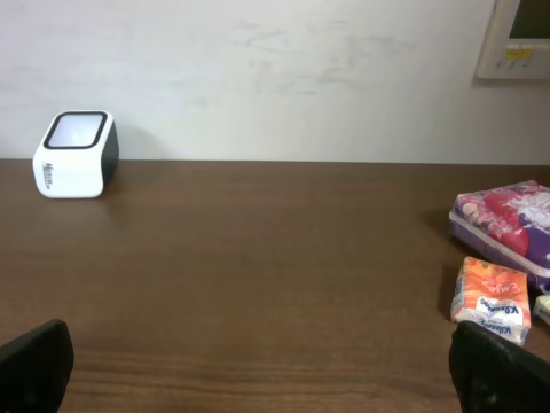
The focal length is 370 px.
Which has the lower depth value, pixel (6, 392) or the wall at (292, 69)?
Answer: pixel (6, 392)
From where this photo was taken, how far away is pixel (64, 109)? Measure in cm. Round it.
Answer: 58
Find the distance between pixel (254, 379) and the camera. Measure in cm. Round it.
Answer: 28
Which is at less depth: pixel (390, 176) or pixel (154, 350)?
Answer: pixel (154, 350)
